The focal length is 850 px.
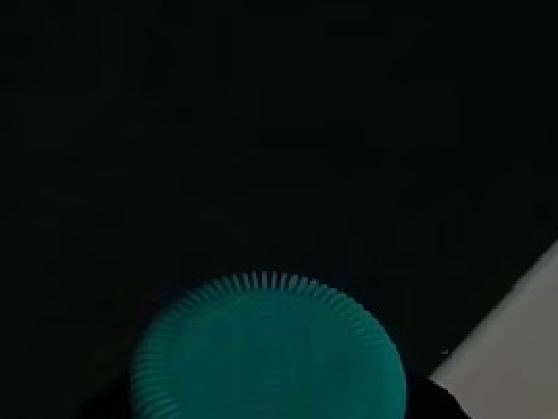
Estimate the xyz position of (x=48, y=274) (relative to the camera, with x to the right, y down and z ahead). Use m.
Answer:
(-0.160, 0.045, 0.569)

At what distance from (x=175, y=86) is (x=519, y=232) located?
0.307m

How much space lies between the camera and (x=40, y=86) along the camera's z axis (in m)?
0.532

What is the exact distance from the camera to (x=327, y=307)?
0.304ft

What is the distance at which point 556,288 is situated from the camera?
0.725m

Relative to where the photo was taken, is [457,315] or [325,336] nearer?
[325,336]

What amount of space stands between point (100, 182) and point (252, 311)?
489 millimetres

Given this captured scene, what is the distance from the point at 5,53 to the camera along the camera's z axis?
51.8cm

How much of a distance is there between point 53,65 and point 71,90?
0.065 feet

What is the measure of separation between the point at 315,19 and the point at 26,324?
0.290 meters

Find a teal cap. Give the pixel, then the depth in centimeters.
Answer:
[269,403], 8.2 centimeters

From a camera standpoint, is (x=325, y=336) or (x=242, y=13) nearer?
(x=325, y=336)

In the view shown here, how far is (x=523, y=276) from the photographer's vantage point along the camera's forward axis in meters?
0.707

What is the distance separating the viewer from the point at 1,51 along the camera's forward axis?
20.33 inches

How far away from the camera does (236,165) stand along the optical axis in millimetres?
595

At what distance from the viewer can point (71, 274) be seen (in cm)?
57.5

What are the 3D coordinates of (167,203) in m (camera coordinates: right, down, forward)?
(-0.079, -0.004, 0.585)
